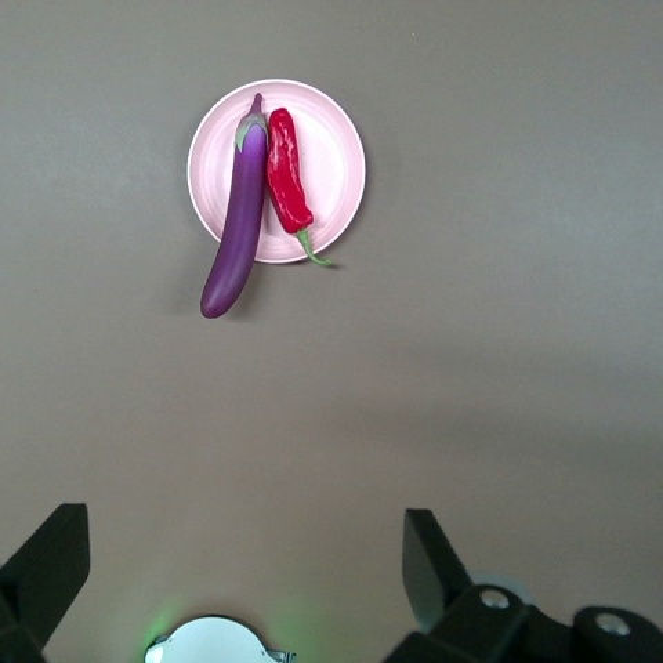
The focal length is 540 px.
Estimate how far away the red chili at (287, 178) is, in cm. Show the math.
True size ≈ 16.0 cm
Endpoints: (270, 116), (309, 259)
Size in the image = √((309 − 270)² + (259 − 116)²) = 148 px
Distance from the camera = focal length × true size ÷ size in the image = 540 × 16.0 ÷ 148 = 58.4 cm
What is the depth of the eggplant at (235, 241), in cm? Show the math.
True size ≈ 22.3 cm
Endpoints: (220, 315), (262, 113)
Size in the image = √((262 − 220)² + (315 − 113)²) = 206 px
Distance from the camera = focal length × true size ÷ size in the image = 540 × 22.3 ÷ 206 = 58.5 cm
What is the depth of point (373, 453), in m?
0.67
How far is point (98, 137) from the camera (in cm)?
61.7
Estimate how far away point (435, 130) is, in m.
0.60
